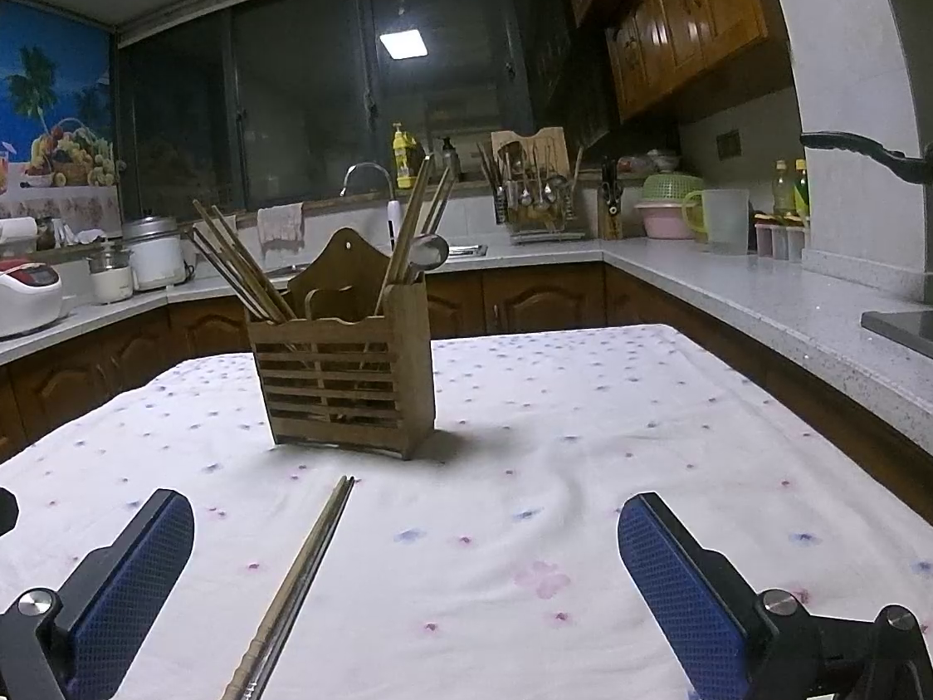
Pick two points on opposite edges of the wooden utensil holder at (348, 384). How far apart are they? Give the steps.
Actual size ≈ 15.5 cm
Opposite edges: (265, 404), (432, 364)
Size in pixels = √((432 − 265)² + (404 − 364)²) = 172 px
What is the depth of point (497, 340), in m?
0.729
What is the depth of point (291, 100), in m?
2.111
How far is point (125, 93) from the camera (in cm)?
217.1
